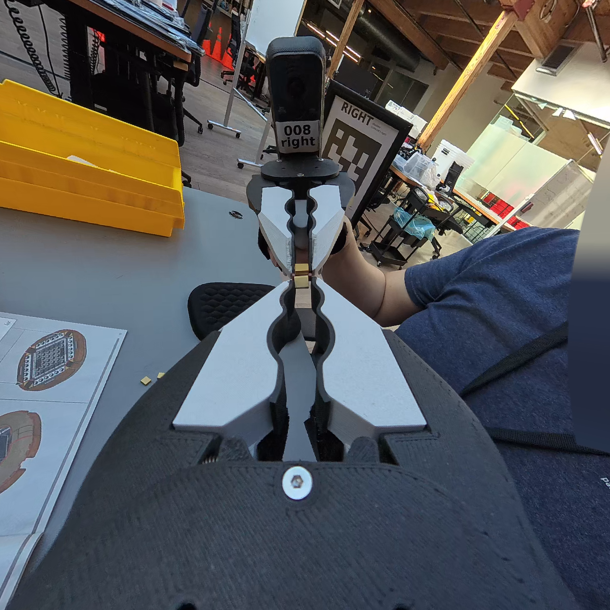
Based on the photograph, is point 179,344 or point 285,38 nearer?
point 285,38

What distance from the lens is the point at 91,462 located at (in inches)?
9.25

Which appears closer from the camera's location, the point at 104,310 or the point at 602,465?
the point at 602,465

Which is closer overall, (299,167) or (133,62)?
(299,167)

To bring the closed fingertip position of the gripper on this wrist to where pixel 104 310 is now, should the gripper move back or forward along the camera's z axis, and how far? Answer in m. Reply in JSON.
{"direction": "forward", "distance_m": 0.182}

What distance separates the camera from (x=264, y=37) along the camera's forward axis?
2405 millimetres

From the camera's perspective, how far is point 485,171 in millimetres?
4219

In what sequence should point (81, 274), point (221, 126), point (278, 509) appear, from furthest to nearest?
point (221, 126) > point (81, 274) > point (278, 509)

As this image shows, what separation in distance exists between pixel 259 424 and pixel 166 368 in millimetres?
301

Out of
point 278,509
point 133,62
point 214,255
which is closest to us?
point 278,509

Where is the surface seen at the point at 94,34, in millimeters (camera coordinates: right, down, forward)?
(-2216, -2848, 2695)

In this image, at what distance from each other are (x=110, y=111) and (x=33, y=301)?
1751mm

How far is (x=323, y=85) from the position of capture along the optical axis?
203 millimetres

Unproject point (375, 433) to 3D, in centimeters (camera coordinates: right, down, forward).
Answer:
(1.7, 3.2, 6.3)

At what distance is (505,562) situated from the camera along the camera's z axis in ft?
0.13

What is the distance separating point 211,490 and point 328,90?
0.88m

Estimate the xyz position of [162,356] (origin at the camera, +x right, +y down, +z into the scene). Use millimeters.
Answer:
(-183, 66, 328)

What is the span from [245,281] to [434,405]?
1.502ft

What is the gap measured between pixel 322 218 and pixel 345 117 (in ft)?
2.29

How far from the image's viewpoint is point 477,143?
4547mm

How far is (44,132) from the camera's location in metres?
0.45

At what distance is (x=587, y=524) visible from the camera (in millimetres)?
194

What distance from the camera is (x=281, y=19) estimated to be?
2220 mm

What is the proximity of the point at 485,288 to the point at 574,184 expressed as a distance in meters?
4.18

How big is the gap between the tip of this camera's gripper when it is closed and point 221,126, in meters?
3.85

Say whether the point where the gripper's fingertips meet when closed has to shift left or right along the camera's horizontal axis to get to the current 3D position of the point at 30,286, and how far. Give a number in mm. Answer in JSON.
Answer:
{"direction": "left", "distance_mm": 335}

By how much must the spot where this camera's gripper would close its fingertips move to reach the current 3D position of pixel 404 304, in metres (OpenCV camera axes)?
(0.167, 0.014, 0.276)
